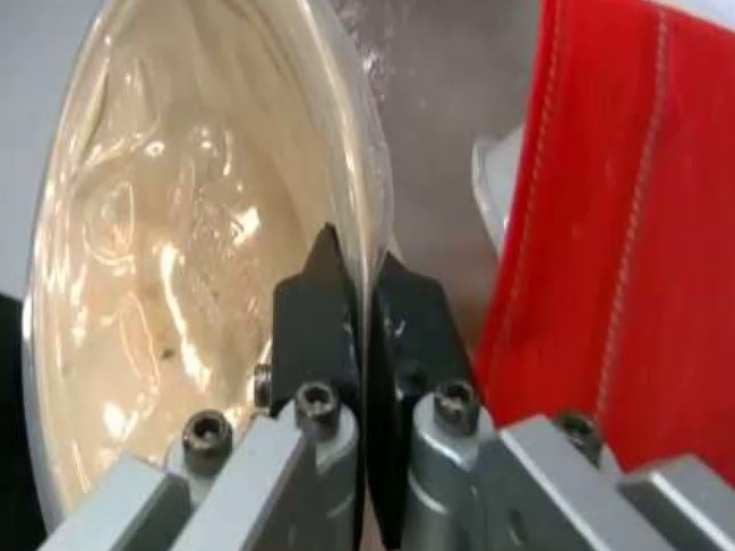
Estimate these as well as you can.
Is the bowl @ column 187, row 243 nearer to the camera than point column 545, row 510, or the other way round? Closer: point column 545, row 510
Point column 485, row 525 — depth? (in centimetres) It's about 9.3 cm away.
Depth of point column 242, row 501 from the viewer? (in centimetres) It's about 7.4 cm away.
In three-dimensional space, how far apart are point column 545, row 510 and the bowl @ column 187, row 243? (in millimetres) They're about 155 mm apart.
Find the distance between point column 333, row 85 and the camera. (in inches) Estimated at 5.2 in.
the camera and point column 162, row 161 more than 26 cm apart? No.
